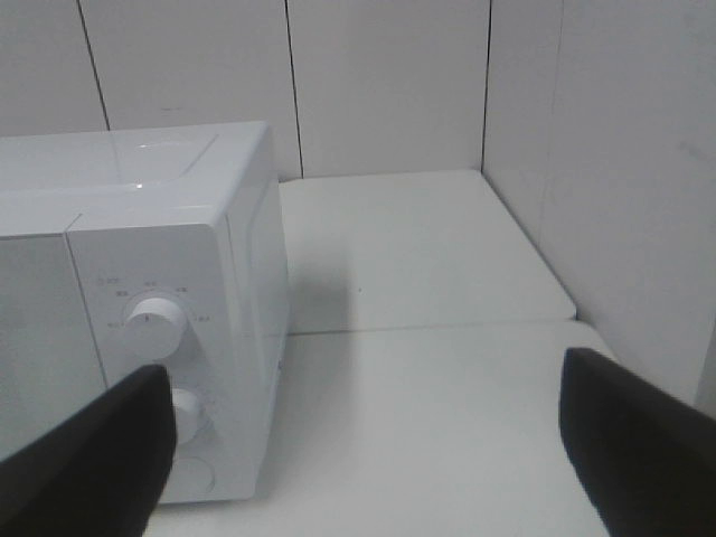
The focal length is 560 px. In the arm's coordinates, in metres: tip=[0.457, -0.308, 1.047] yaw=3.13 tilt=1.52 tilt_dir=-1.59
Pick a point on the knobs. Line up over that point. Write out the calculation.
Knobs: at (154, 324)
Spot straight below the gripper: below the image
Gap right in the image ≈ -0.095 m
Gap up in the image ≈ 0.151 m
Image right, in the arm's axes = (cos(yaw), sin(yaw)) = (cos(3.13), sin(3.13)) = (-1.000, 0.012)
Image up, in the arm's axes = (-sin(yaw), cos(yaw)) = (-0.012, -1.000)
Move = gap right · image right + gap up · image up = -0.095 · (-1.000, 0.012) + 0.151 · (-0.012, -1.000) = (0.093, -0.152) m
New position = tip + move = (0.457, -0.308) + (0.093, -0.152) = (0.550, -0.460) m
Length of the move = √(0.093² + (-0.152)²) = 0.178 m
Lined up before the move (within 0.02 m)? 0.178 ≥ 0.02, so no
